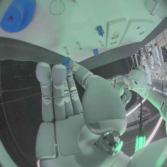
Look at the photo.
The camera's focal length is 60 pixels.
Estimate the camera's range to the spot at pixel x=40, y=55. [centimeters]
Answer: 15.2 cm.
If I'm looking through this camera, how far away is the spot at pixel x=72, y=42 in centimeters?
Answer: 14.4 cm.
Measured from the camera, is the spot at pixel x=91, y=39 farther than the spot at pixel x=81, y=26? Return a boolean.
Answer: True
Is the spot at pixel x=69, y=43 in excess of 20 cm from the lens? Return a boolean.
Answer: False
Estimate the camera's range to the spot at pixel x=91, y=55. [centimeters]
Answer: 27.2 cm.
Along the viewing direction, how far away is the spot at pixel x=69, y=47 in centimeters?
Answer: 16.6 cm.
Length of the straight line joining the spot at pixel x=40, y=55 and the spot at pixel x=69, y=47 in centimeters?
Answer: 11.0 cm.
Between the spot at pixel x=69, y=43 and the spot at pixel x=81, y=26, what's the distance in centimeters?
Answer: 5.8 cm.
